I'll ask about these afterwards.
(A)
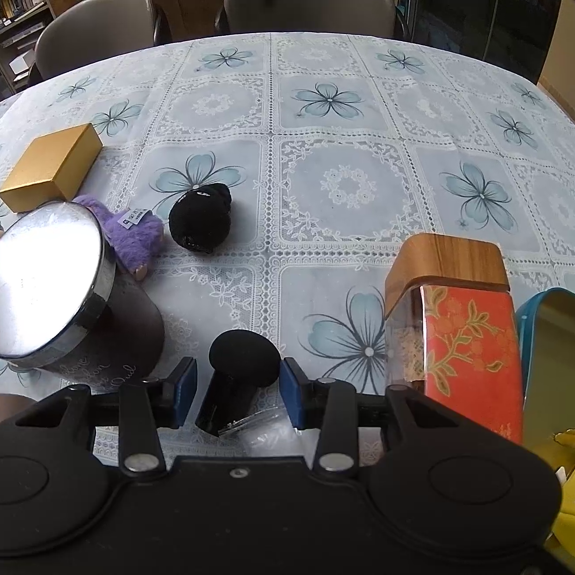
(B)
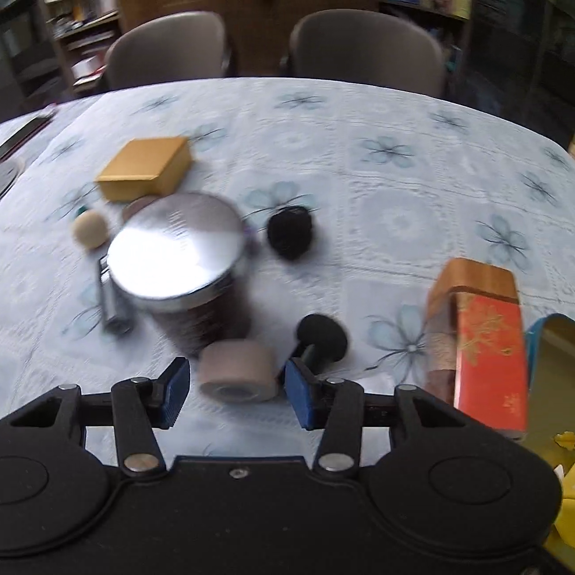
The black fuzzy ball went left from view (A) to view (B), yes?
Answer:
no
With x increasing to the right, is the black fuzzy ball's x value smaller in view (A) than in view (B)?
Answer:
yes
